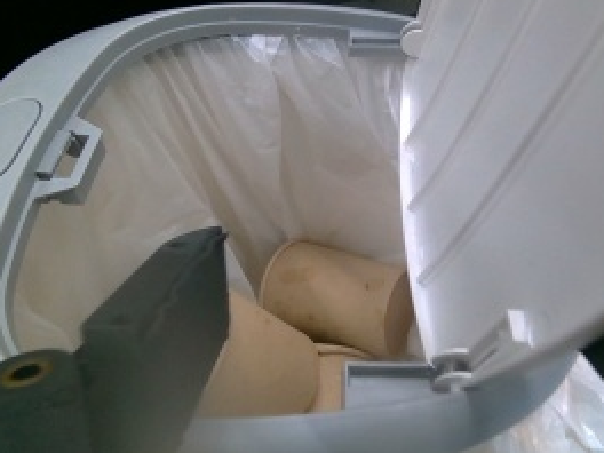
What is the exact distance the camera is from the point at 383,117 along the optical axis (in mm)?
230

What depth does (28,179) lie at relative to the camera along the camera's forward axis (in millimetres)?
162

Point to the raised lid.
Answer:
(602, 124)

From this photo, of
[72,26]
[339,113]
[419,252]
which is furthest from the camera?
[72,26]

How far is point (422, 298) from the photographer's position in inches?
6.28

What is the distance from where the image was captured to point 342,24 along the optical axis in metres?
0.216

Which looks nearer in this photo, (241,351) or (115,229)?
(241,351)

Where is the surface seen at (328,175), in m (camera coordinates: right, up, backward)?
(0.016, 0.030, -0.288)

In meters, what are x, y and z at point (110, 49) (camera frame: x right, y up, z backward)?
(-0.074, 0.070, -0.203)

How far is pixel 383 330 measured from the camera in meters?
0.278

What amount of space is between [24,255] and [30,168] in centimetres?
2.8

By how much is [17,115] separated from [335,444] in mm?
150

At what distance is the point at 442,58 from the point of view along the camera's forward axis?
0.179 m

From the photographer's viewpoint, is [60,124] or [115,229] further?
[115,229]

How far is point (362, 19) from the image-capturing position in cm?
21.2

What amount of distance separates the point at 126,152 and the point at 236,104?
5.6 cm

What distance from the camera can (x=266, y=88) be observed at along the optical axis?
0.241m

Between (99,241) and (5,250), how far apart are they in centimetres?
10.4
